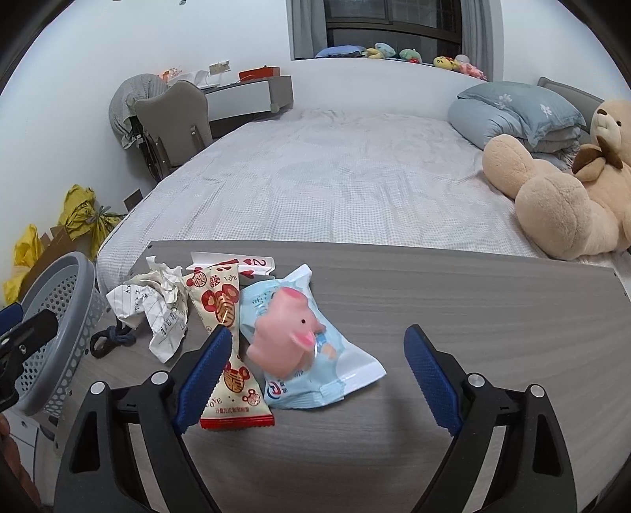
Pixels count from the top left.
(1) If the red-patterned snack wrapper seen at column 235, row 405 were stacked directly on top of the blue wipes pack, which way would the red-patterned snack wrapper have to shift sideways in the image: right or left?
Solution: Right
(2) Would choosing the red-patterned snack wrapper be an error if the request was for whichever of the red-patterned snack wrapper and the blue wipes pack is further right in the image?
Solution: Yes
